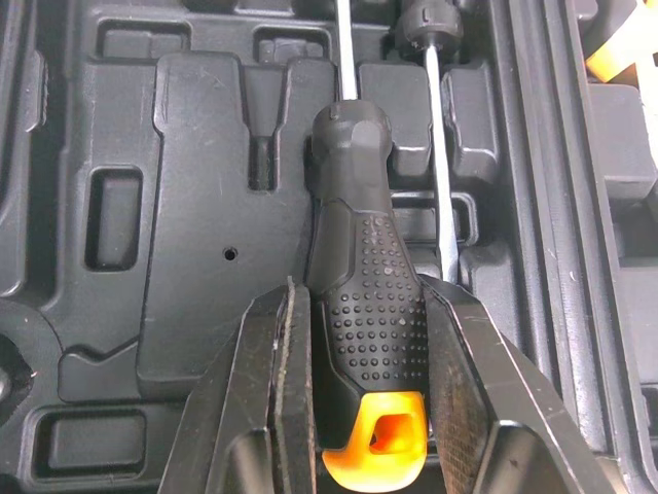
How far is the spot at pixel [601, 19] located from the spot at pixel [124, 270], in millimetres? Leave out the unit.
165
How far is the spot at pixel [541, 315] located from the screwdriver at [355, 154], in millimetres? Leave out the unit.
66
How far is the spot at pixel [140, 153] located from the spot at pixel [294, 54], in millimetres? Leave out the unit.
60
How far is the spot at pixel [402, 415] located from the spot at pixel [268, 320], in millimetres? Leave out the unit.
32
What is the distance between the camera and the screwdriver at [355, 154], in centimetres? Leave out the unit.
8.8
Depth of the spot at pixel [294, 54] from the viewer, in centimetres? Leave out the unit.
13.6
